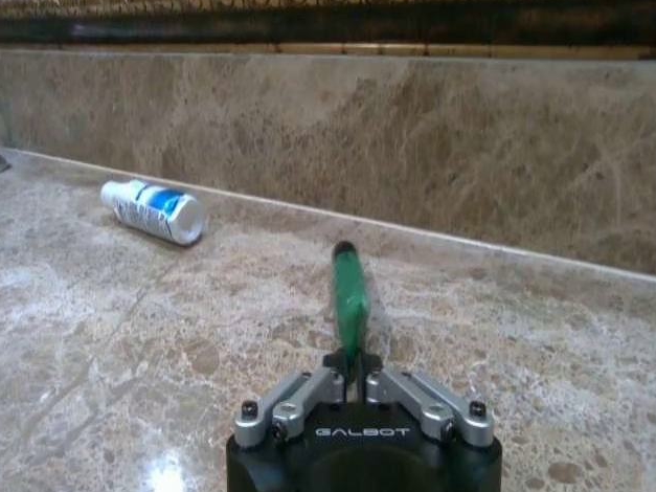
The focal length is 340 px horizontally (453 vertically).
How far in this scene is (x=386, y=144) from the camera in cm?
32.9

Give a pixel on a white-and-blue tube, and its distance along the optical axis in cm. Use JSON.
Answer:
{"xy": [153, 210], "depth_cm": 34.0}

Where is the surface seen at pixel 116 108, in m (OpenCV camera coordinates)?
(-0.286, -0.140, 0.467)

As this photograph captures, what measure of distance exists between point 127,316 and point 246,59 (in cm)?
22.1

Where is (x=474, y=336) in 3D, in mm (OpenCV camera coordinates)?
(105, 49, 242)

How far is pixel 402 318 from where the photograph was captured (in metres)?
0.259

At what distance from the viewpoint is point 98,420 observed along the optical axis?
0.212 metres

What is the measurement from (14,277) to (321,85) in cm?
32.5

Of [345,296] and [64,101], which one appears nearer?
[345,296]

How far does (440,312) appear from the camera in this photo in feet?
0.857

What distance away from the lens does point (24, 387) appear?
0.233 m

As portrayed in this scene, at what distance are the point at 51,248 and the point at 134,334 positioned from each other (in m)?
0.181

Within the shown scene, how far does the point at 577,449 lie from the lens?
0.589 ft

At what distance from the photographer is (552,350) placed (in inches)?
8.97

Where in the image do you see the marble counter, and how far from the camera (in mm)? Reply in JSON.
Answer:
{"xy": [121, 342], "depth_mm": 258}

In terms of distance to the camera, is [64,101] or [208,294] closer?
[208,294]

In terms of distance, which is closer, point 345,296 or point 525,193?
point 345,296

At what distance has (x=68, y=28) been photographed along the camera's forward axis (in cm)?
44.8

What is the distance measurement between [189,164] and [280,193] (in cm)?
13.7
